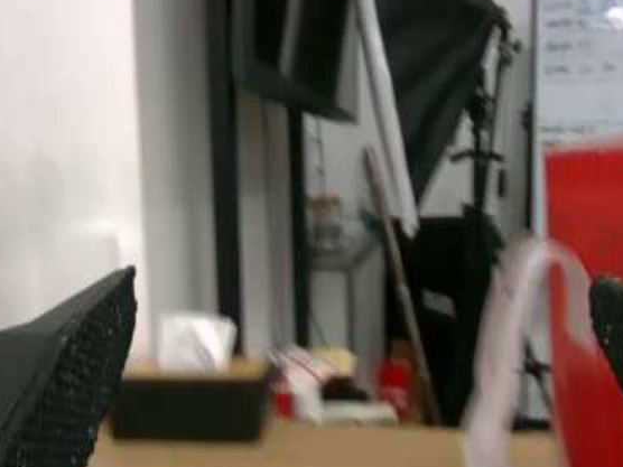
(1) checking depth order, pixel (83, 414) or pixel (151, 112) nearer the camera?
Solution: pixel (83, 414)
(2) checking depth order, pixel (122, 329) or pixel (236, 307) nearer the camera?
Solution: pixel (122, 329)
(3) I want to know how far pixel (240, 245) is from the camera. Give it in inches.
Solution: 40.4 inches
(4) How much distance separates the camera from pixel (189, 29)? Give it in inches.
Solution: 40.7 inches
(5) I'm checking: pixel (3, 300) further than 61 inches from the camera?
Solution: no
